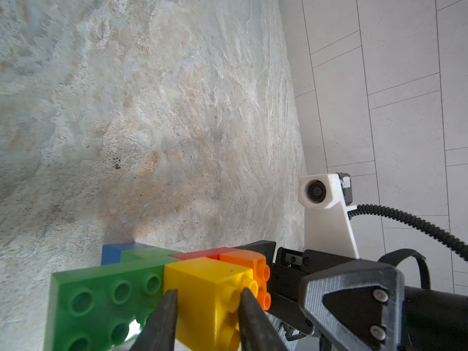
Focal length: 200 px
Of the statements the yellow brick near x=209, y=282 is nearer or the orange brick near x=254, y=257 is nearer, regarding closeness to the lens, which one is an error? The orange brick is nearer
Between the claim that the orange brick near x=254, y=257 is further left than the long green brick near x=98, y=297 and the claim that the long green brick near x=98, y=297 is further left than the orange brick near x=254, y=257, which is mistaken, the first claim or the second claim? The first claim
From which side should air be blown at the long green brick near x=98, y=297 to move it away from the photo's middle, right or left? Right
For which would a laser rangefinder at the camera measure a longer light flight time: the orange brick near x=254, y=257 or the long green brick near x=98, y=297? The orange brick
